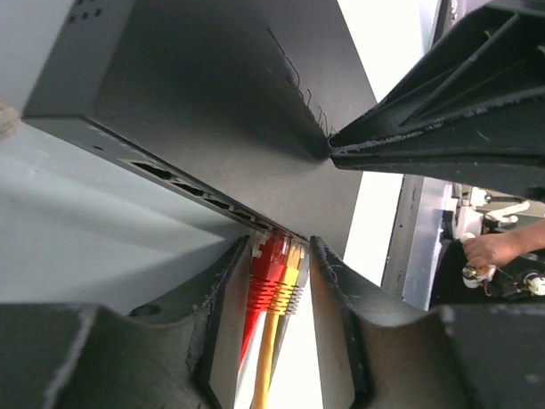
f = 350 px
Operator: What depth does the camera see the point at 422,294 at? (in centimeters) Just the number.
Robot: 69.6
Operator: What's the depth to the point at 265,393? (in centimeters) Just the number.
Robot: 16.3
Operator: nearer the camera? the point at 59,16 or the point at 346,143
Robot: point at 59,16
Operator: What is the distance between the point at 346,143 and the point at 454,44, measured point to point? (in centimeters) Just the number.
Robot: 5.7
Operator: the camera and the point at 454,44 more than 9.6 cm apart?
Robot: Yes.
